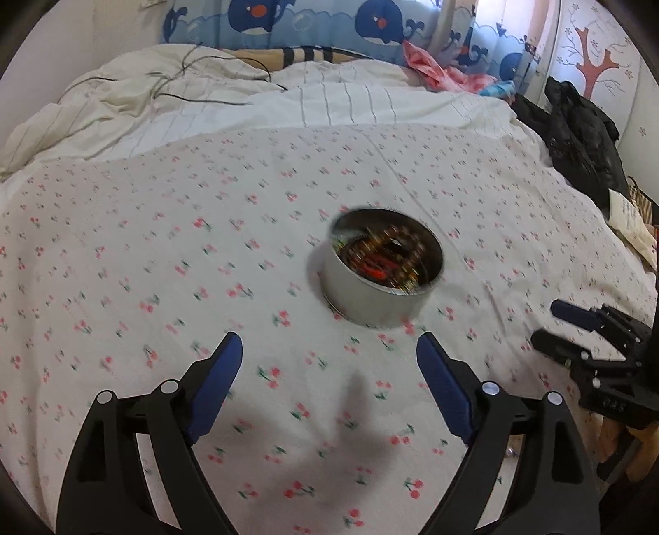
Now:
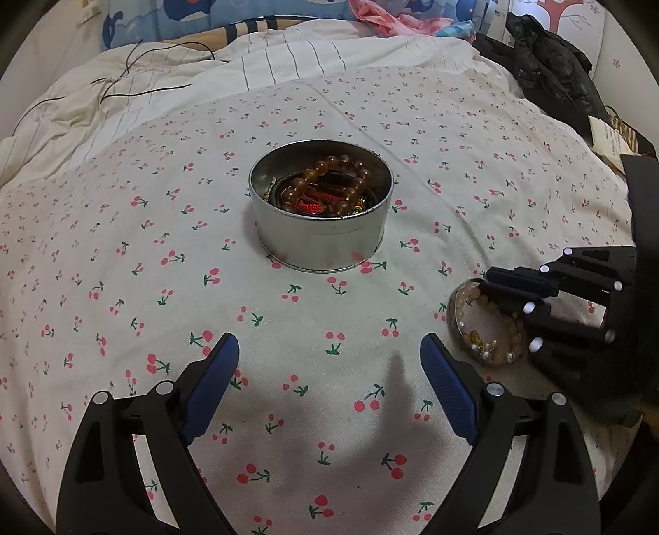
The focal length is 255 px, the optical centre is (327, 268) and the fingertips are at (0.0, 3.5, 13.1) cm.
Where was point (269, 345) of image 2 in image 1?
[332, 386]
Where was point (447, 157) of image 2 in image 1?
[482, 234]
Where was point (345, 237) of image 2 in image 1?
[403, 306]
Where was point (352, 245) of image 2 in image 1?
[403, 311]
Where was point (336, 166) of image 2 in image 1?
[396, 235]
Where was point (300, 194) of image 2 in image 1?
[364, 256]
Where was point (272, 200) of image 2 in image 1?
[342, 258]
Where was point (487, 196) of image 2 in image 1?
[511, 276]
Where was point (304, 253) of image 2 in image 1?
[364, 312]
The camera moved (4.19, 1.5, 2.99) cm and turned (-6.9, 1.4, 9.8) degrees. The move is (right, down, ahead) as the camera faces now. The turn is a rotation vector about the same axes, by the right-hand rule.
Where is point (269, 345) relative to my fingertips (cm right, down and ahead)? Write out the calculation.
Match in image 1: (332, 386)
Lens distortion: small
Corrected for the turn = (332, 386) rotated by (6.9, -1.4, -9.8) degrees = (342, 349)
Shift in x = 342 - 269 = 73 px
Pixels from centre = 342 - 327 = 15 px
Depth = (focal length × move right - pixels from centre × move ahead) / shift = (255 × 4.19 - 15 × 2.99) / 73 = (1068.45 - 44.85) / 73 = 1023.6 / 73 = 14.0 cm
Right of the camera ≈ -3.4 cm
Down from the camera ≈ 4.5 cm
From the fingertips = (right, down, depth) - fingertips = (-3.4, 4.5, 14.0) - (0.0, 3.5, 13.1) = (-3.4, 1.0, 0.9) cm
If I closed now, would that point be between the fingertips? maybe
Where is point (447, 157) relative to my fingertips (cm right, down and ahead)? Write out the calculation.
Match in image 1: (482, 234)
Lens distortion: too large to triangulate
Estimated depth ≈ 23.1 cm
Right of the camera ≈ 12.7 cm
Down from the camera ≈ -11.8 cm
From the fingertips = (right, down, depth) - fingertips = (12.7, -11.8, 23.1) - (0.0, 3.5, 13.1) = (12.7, -15.3, 10.0) cm
If I closed now, would that point be between the fingertips? no
